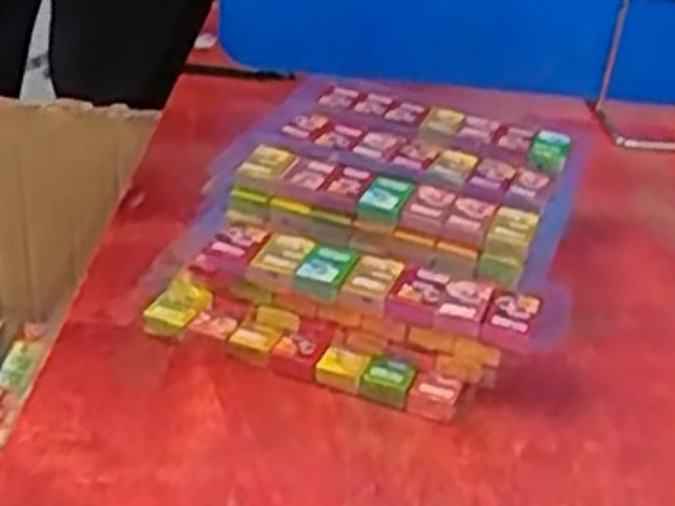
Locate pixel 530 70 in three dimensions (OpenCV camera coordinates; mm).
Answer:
(114, -108, 633)

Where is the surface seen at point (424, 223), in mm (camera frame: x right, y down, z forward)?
(34, -11, 416)

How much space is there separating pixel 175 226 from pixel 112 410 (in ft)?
0.467

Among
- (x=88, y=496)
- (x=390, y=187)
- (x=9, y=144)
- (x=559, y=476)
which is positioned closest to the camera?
(x=88, y=496)

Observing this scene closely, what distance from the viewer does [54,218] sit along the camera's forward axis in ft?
2.450

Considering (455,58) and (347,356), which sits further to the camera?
(455,58)

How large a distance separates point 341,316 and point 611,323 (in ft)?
0.419

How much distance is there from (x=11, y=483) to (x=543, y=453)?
0.173 meters

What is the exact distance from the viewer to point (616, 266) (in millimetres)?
475

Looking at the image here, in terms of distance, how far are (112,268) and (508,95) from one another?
299 millimetres

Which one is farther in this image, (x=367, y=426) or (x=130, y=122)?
(x=130, y=122)

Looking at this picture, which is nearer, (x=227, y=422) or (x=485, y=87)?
(x=227, y=422)

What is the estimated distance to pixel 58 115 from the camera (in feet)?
2.339

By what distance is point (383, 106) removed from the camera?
505 mm

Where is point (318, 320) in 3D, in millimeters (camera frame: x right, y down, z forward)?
(-7, 24, 388)

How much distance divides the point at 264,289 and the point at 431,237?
69mm

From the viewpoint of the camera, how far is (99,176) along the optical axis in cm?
72.9

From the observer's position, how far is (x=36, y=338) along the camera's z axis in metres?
0.768

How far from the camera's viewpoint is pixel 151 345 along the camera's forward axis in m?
0.395

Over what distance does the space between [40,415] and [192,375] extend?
5.3 centimetres

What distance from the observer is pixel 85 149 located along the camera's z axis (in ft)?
2.369

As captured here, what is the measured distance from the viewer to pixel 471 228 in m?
0.411

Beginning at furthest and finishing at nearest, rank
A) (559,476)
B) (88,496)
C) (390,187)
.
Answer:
1. (390,187)
2. (559,476)
3. (88,496)
